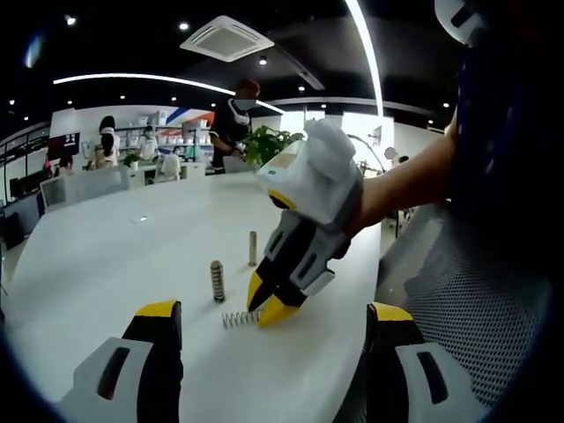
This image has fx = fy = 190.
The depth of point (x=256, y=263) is 12.1in.
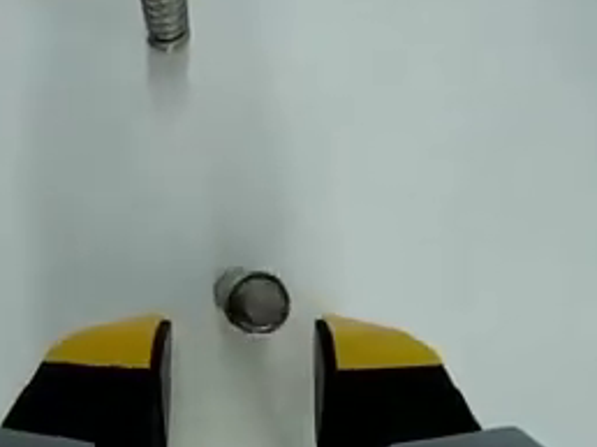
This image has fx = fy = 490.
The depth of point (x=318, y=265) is 6.8in.
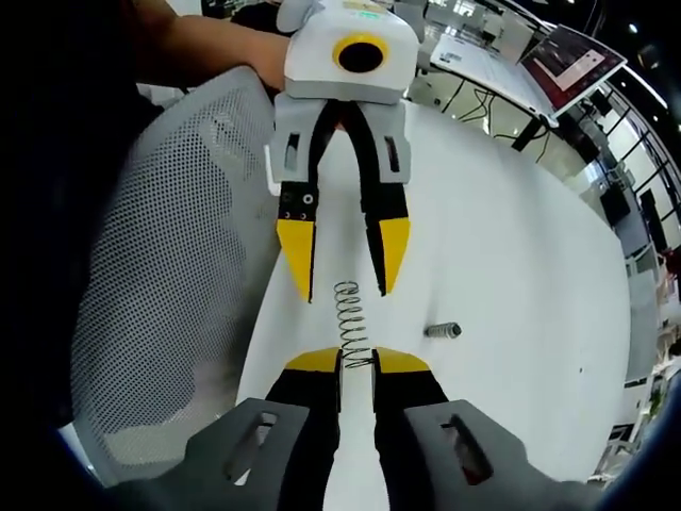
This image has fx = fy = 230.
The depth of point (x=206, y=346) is 7.0in.
